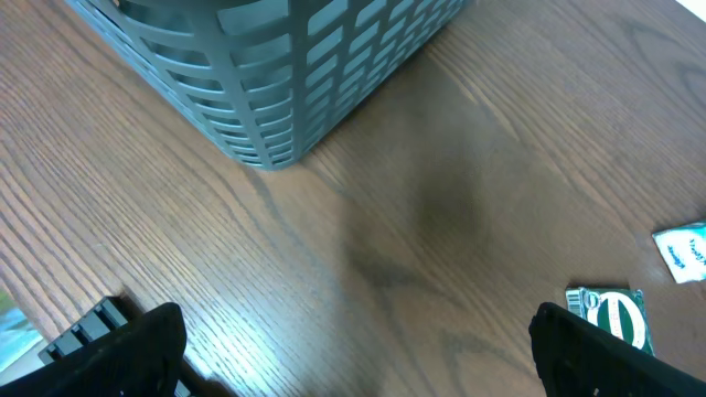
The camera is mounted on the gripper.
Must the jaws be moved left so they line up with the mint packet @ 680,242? No.
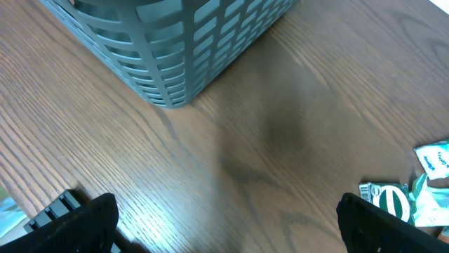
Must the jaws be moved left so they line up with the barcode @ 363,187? No.
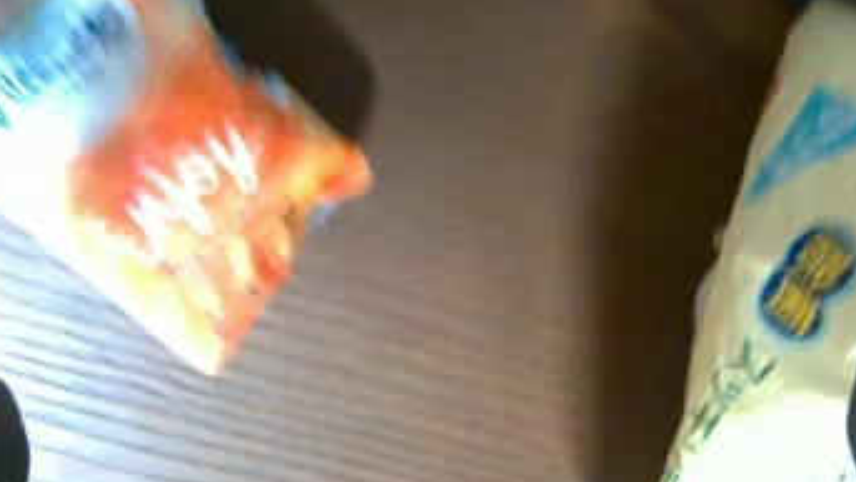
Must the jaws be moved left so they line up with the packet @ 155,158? Yes.
